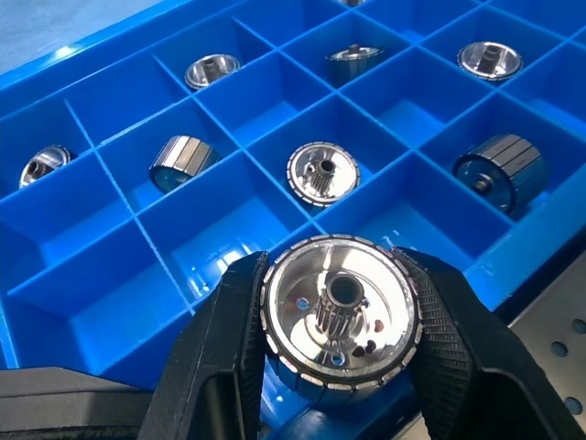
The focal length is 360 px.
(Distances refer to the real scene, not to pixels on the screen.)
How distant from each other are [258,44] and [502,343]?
0.201 meters

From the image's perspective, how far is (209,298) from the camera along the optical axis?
79 mm

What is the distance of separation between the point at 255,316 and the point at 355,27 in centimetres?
19.7

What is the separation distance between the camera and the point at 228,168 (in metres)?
0.168

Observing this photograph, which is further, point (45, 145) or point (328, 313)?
point (45, 145)

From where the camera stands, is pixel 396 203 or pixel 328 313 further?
pixel 396 203

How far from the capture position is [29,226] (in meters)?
0.181

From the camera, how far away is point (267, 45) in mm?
206

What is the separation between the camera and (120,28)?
0.635 ft

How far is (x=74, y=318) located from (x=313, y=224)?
0.394 feet

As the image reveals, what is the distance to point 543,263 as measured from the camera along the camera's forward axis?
4.24 inches

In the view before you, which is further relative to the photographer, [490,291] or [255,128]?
[255,128]

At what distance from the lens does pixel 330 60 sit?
8.33 inches

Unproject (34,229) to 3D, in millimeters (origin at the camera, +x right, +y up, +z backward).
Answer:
(-128, -6, -183)

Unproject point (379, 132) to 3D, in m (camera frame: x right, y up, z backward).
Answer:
(0.043, 0.040, -0.168)

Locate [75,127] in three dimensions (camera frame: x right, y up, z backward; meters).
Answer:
(-0.119, 0.051, -0.205)

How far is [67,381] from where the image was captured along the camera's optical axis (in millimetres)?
84

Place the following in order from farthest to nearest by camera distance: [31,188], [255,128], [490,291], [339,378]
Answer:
[255,128], [31,188], [490,291], [339,378]

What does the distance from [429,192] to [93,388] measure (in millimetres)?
142

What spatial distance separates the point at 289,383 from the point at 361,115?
13.0cm

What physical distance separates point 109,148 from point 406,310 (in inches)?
6.33

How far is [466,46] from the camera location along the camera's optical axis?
0.195 metres

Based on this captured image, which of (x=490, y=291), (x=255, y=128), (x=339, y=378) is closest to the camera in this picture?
(x=339, y=378)
